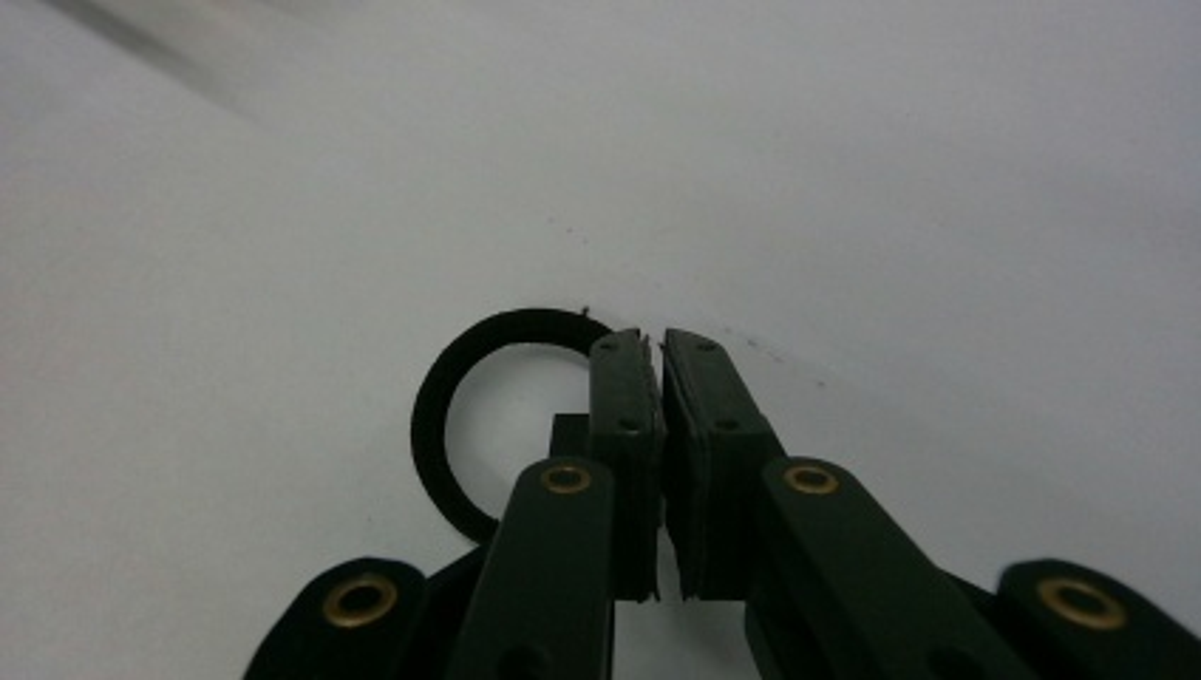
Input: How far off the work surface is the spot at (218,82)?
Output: about 0.0 centimeters
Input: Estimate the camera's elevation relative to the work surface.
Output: about 11.1 centimeters
